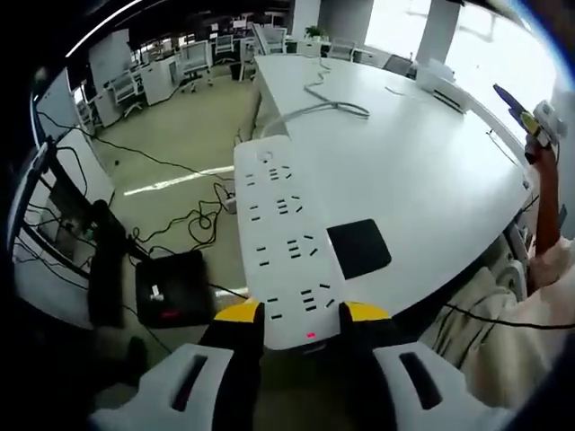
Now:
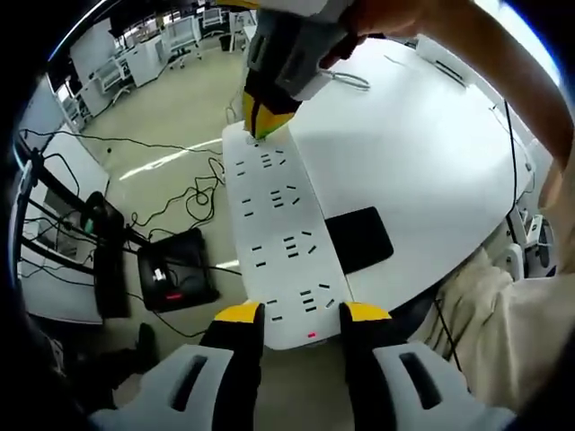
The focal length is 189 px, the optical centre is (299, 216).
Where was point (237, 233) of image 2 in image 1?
[243, 235]
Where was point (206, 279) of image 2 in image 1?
[203, 300]
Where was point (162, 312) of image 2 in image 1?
[154, 328]
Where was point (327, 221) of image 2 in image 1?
[328, 229]
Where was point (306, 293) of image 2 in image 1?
[307, 292]
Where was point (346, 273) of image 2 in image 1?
[346, 278]
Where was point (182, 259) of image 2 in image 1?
[181, 279]
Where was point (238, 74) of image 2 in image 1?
[247, 103]
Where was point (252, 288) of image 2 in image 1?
[254, 287]
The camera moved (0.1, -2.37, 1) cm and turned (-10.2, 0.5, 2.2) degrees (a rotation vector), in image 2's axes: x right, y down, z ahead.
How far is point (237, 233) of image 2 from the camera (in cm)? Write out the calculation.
Same point in image 1: (243, 235)
Lens distortion: small
Corrected for the turn = (243, 235) rotated by (10.2, -0.5, -2.2) degrees = (241, 203)
Shift in y = 203 − 233 = -30 px
Pixels from centre = 203 − 216 = -13 px
Depth = (focal length × move down − pixels from centre × move ahead) ÷ shift = (189 × (-2.37) − (-13) × 1) ÷ (-30) = (-447.93 − (-13)) ÷ (-30) = -434.93 ÷ (-30) = 14.5 cm
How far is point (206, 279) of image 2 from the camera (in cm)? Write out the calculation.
Same point in image 1: (203, 300)
Lens distortion: too large to triangulate
Depth ≈ 77.3 cm
